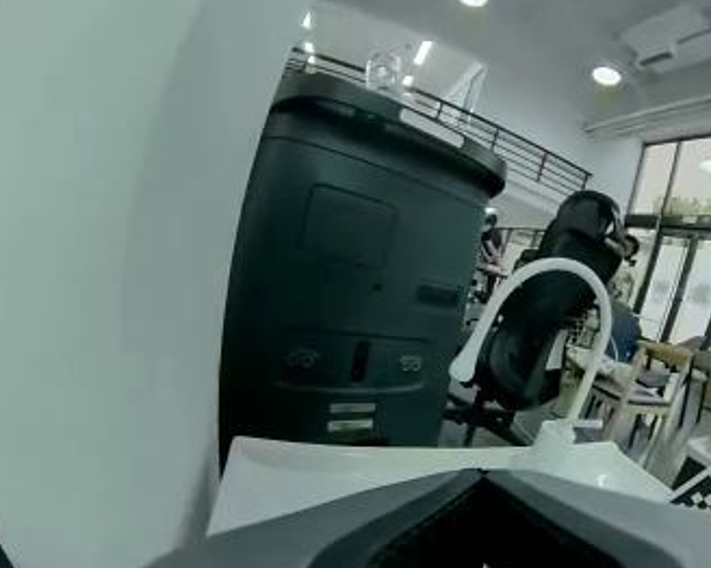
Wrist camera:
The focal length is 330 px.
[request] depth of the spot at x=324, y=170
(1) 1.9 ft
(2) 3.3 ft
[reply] (1) 1.9 ft
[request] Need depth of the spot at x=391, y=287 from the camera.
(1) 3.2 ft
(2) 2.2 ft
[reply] (2) 2.2 ft
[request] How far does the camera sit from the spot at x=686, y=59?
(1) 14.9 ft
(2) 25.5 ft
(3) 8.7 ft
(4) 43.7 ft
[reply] (3) 8.7 ft
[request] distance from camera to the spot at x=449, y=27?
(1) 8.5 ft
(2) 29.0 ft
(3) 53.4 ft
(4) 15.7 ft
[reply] (4) 15.7 ft
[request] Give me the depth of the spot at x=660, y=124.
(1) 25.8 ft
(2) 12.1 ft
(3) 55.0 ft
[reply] (2) 12.1 ft
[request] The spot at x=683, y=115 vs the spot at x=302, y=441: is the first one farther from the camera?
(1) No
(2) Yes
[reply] (2) Yes
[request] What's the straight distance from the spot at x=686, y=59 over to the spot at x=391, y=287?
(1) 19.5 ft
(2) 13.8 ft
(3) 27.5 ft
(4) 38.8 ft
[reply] (1) 19.5 ft
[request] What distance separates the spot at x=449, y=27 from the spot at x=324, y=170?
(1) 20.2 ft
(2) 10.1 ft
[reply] (1) 20.2 ft
